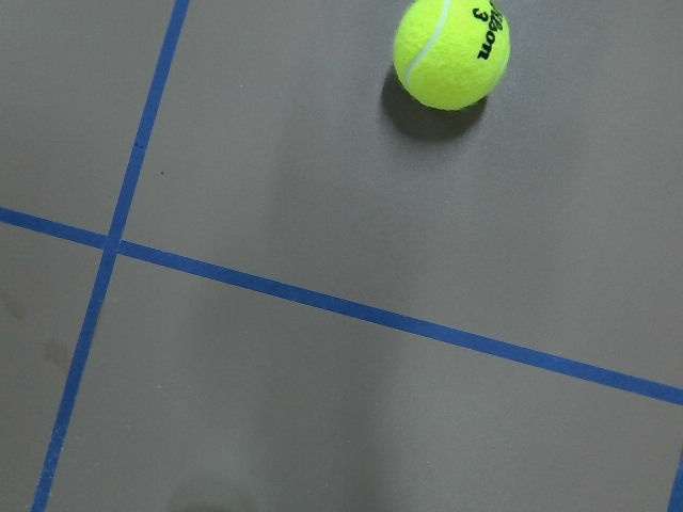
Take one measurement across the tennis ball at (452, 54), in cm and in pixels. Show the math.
Actual span ≈ 6.6 cm
Endpoints: (394, 54), (508, 54)
Apparent span = 508 - 394 = 114 px
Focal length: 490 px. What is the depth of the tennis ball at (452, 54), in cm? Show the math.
Depth = focal length × actual span / apparent span = 490 × 6.6 / 114 = 28.4 cm
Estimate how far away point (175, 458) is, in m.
0.336
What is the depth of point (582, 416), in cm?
31.9
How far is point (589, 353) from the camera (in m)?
0.320
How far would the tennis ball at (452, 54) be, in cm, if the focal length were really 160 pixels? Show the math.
Depth = focal length × actual span / apparent span = 160 × 6.6 / 114 = 9.3 cm
